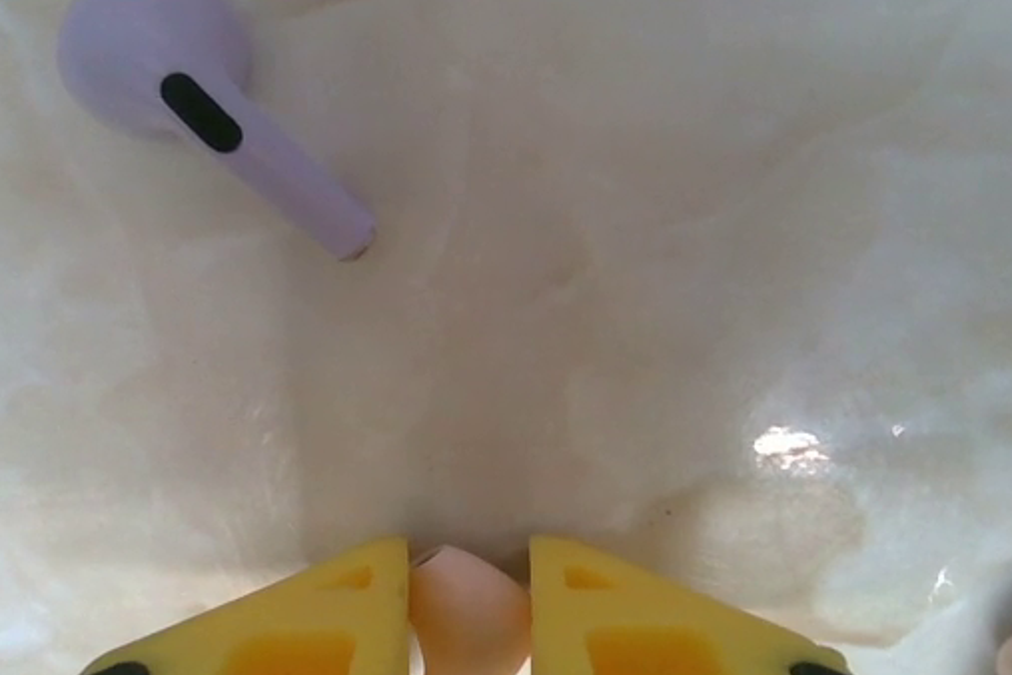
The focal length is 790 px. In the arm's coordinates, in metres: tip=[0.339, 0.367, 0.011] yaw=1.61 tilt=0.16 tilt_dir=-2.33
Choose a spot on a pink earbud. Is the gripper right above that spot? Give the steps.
Pink earbud: pixel (468, 644)
Where the gripper would land: (472, 578)
Offset right in the picture ≈ 0.001 m
Offset up in the picture ≈ -0.001 m
Picture right, in the arm's axes = (cos(yaw), sin(yaw)) = (cos(1.61), sin(1.61)) = (-0.039, 0.999)
Picture up, in the arm's axes = (-sin(yaw), cos(yaw)) = (-0.999, -0.039)
Move = offset right × picture right + offset up × picture up = 0.001 × (-0.039, 0.999) + (-0.001) × (-0.999, -0.039) = (0.001, 0.001) m
Target = tip + move = (0.339, 0.367) + (0.001, 0.001) = (0.340, 0.368) m
Distance to move = √(0.001² + 0.001²) = 0.001 m
Lined up (within 0.02 m)? 0.001 < 0.02, so yes
